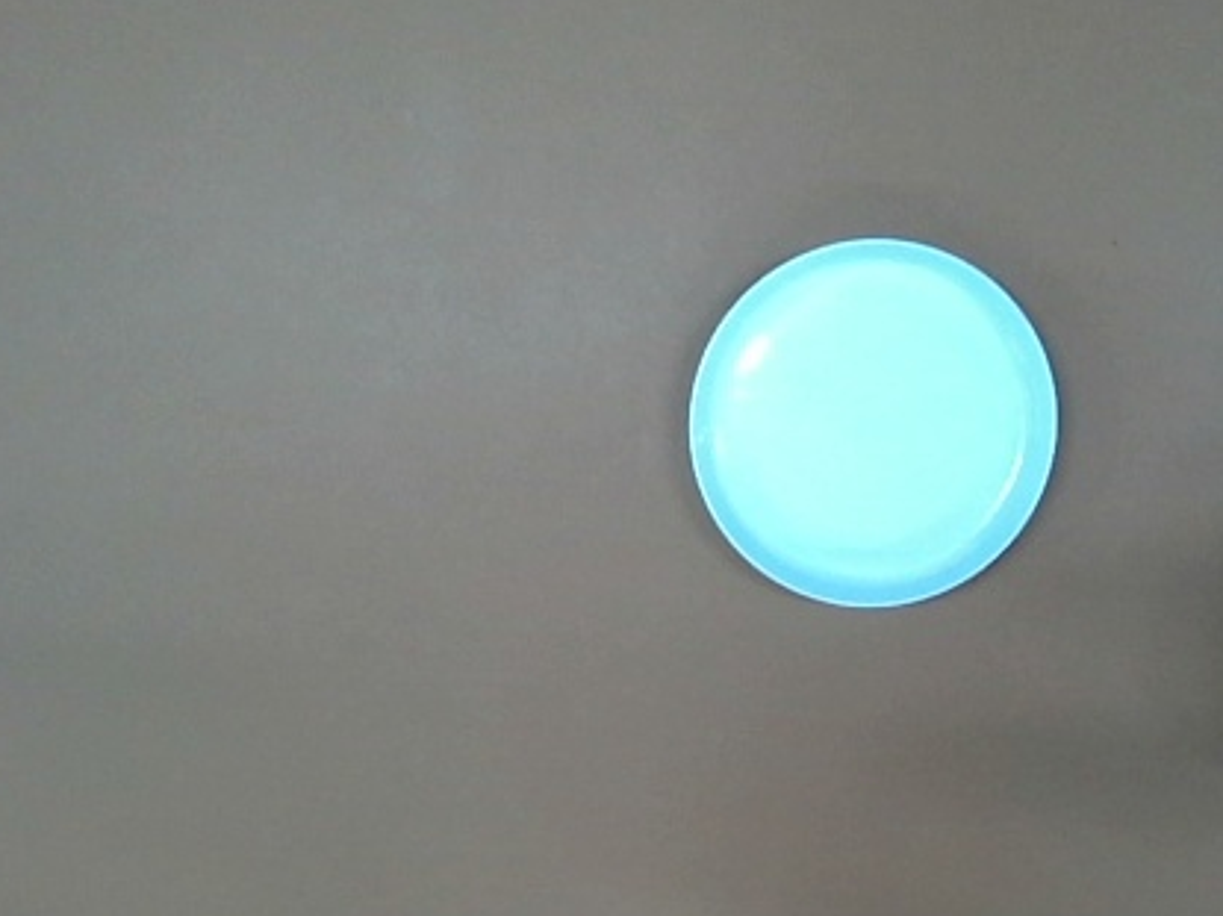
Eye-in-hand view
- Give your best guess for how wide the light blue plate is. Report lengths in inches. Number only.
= 7.3
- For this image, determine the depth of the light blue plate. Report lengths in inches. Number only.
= 23.1
